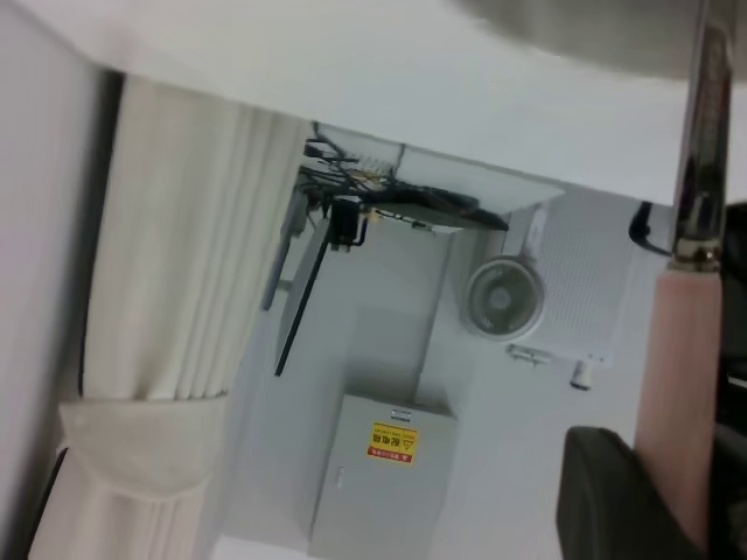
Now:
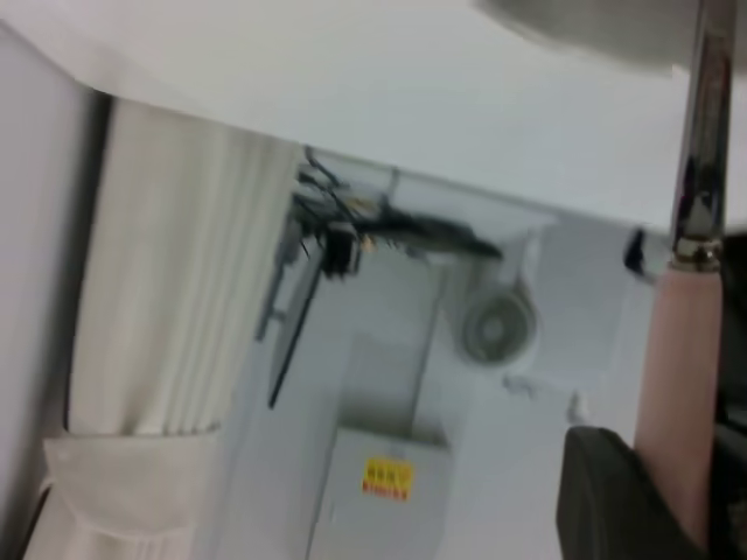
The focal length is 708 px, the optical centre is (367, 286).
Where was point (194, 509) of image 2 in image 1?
[204, 471]
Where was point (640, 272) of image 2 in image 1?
[645, 245]
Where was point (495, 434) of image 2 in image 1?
[499, 403]
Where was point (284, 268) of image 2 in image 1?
[291, 240]
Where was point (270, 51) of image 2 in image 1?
[277, 34]
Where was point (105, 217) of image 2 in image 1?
[117, 191]
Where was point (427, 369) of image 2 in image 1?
[433, 338]
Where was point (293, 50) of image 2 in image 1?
[299, 34]
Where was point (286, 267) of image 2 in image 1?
[293, 239]
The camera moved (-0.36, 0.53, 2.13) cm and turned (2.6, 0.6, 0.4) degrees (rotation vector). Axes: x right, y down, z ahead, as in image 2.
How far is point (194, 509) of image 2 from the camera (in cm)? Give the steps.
Same point in image 1: (204, 471)
Lens distortion: small
Corrected for the turn = (204, 471) rotated by (-2.6, -0.6, -0.4) degrees = (195, 507)
Shift in y = 507 - 509 = -2 px, too small to triangulate
Estimated depth ≈ 78.3 cm
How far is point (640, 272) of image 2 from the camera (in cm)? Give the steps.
Same point in image 1: (645, 245)
Lens distortion: small
Corrected for the turn = (645, 245) rotated by (-2.6, -0.6, -0.4) degrees = (636, 275)
Shift in x = 636 - 640 = -4 px, too small to triangulate
Estimated depth ≈ 254.9 cm
